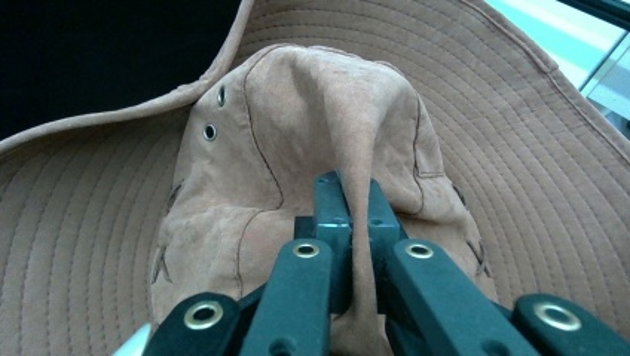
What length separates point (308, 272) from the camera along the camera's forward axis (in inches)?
2.67

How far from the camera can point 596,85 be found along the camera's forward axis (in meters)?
1.121

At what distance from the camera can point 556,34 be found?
1.131 meters

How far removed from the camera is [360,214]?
8.7 cm

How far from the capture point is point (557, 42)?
113.5 centimetres

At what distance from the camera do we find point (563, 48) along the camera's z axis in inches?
44.62

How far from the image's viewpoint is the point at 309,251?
0.077m

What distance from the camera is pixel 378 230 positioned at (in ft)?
0.273

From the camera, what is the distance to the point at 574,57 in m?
1.126
